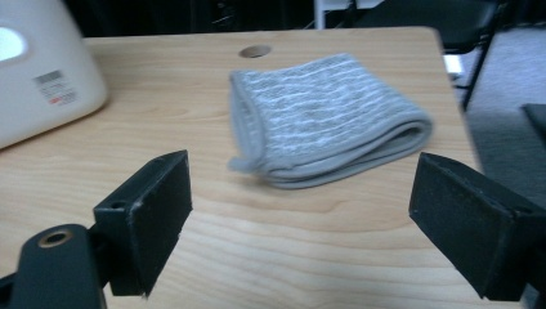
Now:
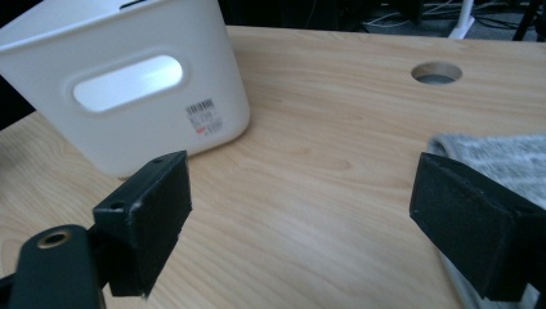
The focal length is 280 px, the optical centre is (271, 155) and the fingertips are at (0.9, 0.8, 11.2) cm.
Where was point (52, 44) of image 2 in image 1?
out of view
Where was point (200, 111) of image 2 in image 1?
[49, 82]
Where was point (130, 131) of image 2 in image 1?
out of view
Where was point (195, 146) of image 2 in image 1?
[51, 117]
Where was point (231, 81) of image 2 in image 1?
[77, 56]
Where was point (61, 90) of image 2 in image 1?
out of view
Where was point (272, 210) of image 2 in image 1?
[123, 147]
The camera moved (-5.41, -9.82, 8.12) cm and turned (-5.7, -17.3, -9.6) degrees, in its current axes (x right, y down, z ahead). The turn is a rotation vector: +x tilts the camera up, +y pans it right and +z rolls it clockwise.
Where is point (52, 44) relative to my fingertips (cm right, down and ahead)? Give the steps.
In image 1: out of view, so can't triangulate
Depth ≈ 18.6 cm
Right of the camera ≈ -14.7 cm
Down from the camera ≈ -7.4 cm
From the fingertips = (right, down, depth) − fingertips = (-14.7, -7.4, 18.6) − (0.9, 0.8, 11.2) = (-15.6, -8.2, 7.4) cm
Between the fingers? no
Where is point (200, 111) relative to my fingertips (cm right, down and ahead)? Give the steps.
In image 1: (49, 82)
Lens distortion: small
Without the rotation = (49, 82) rotated by (5.7, 17.3, 9.6) degrees = (172, 40)
Shift in y = 40 − 111 = -71 px
Pixels from centre = 40 − 155 = -115 px
Depth = (focal length × move down − pixels from centre × move ahead) / shift = (280 × (-9.82) − (-115) × 8.12) / (-71) = (-2749.6 − (-933.8)) / (-71) = -1815.8 / (-71) = 25.6 cm
Right of the camera = (x − centre x) × depth / focal length = (200 − 271) × 25.6 / 280 = -6.5 cm
Down from the camera = (y − centre y) × depth / focal length = (111 − 155) × 25.6 / 280 = -4.0 cm
From the fingertips = (right, down, depth) − fingertips = (-6.5, -4.0, 25.6) − (0.9, 0.8, 11.2) = (-7.4, -4.8, 14.4) cm
Between the fingers? no
